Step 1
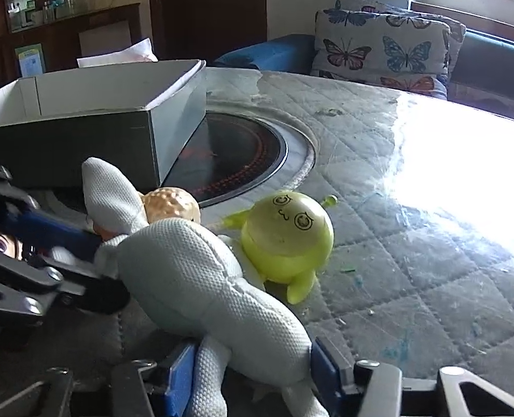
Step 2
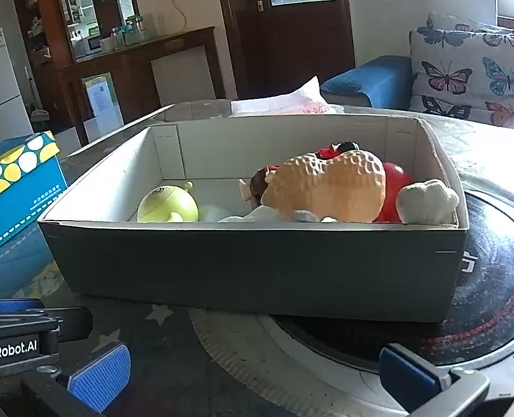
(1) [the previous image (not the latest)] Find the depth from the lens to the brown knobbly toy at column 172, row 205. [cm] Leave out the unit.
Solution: 21.8
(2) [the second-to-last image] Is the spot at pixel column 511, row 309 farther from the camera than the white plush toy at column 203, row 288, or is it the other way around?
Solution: spot at pixel column 511, row 309
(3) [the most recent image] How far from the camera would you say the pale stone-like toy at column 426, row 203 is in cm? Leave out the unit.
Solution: 18.2
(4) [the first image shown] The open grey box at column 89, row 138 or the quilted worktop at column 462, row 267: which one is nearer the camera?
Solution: quilted worktop
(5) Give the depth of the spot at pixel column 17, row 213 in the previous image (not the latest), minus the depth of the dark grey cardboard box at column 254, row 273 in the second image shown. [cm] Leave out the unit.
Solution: -5.8
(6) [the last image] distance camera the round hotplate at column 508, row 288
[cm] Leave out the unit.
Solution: 22.9
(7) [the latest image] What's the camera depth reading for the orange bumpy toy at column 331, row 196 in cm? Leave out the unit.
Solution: 21.0
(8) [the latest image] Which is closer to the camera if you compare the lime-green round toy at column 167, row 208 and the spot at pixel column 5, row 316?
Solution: spot at pixel column 5, row 316
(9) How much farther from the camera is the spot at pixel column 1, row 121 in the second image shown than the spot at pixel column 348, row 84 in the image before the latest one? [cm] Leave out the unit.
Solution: 277.0
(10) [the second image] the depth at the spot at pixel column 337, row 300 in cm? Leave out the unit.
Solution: 21.8
